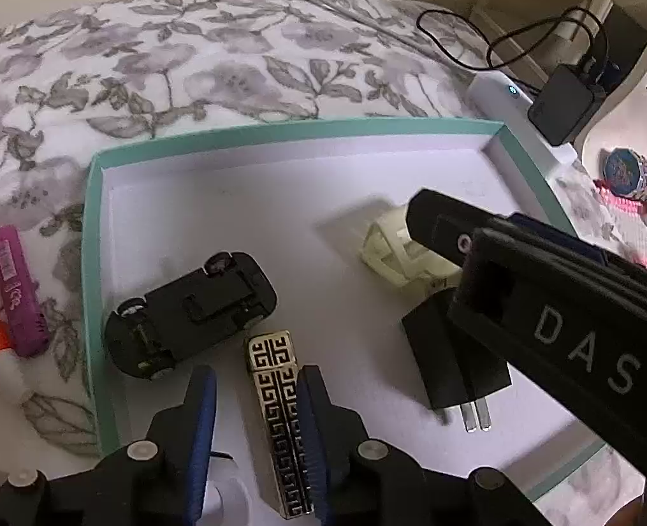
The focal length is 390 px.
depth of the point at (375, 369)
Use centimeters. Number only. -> 18.7
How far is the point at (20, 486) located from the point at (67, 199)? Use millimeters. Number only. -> 193
